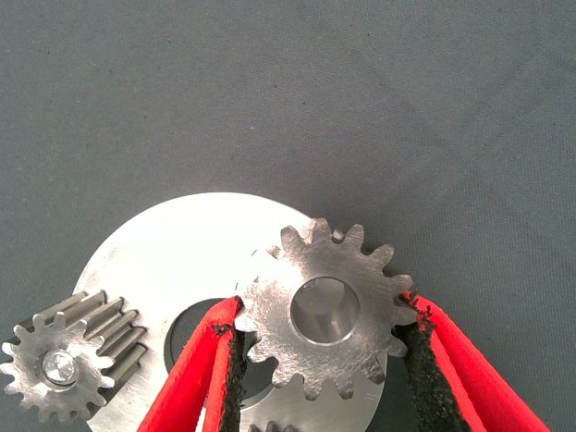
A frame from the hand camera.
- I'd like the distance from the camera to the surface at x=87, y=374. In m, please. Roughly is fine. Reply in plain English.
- The camera sees the surface at x=87, y=374 at a depth of 0.12 meters.
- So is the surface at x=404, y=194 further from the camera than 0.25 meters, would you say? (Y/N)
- N.
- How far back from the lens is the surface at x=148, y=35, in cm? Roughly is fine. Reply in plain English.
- From the lens, the surface at x=148, y=35 is about 15 centimeters away.
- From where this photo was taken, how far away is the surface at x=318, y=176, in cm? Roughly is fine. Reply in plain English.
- The surface at x=318, y=176 has a depth from the camera of 15 centimeters.
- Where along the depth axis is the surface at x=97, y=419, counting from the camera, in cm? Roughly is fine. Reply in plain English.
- The surface at x=97, y=419 is at a depth of 15 centimeters.
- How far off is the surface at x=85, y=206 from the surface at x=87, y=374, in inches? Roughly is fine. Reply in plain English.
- The distance separating the surface at x=87, y=374 and the surface at x=85, y=206 is roughly 3 inches.
